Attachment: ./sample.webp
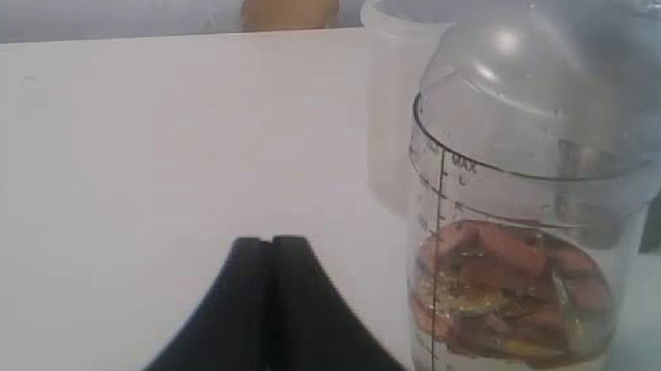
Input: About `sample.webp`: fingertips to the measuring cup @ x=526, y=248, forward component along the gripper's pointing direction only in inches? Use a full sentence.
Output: The approach-axis offset between the TCP and the measuring cup @ x=526, y=248 is 4.1 inches.
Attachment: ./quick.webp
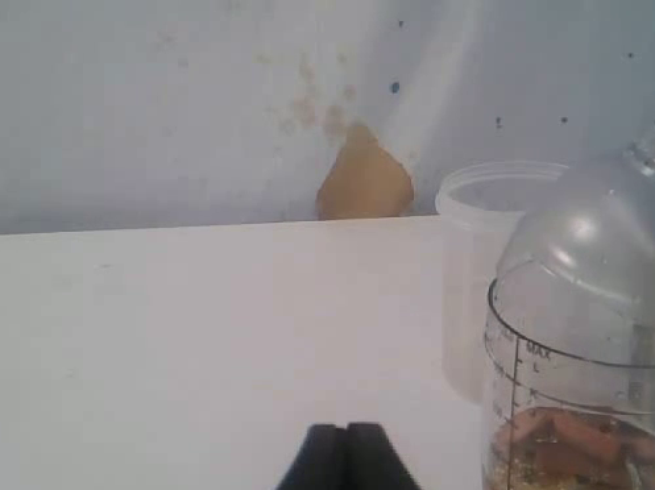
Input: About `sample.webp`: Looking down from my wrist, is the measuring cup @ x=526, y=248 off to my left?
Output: no
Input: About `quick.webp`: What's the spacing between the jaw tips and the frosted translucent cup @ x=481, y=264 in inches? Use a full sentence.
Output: Distance from the claw tips to the frosted translucent cup @ x=481, y=264 is estimated at 10.8 inches.
